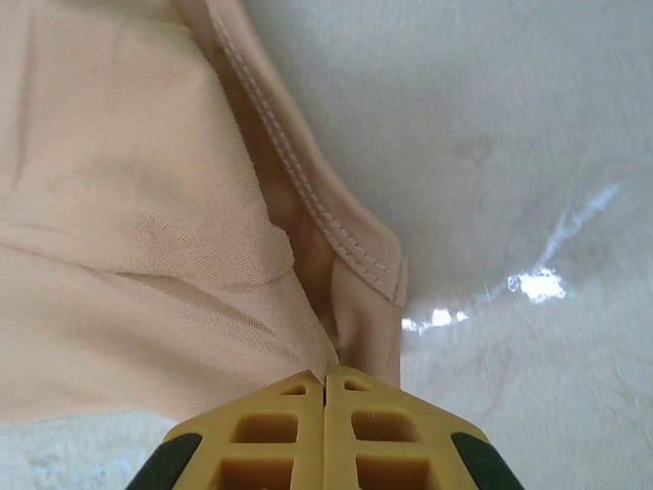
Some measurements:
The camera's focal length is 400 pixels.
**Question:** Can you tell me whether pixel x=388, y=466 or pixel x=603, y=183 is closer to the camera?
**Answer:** pixel x=388, y=466

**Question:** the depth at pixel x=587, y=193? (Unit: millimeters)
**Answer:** 98

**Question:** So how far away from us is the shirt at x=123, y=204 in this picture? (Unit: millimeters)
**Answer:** 113

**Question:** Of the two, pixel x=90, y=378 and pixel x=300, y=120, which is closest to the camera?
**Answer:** pixel x=300, y=120

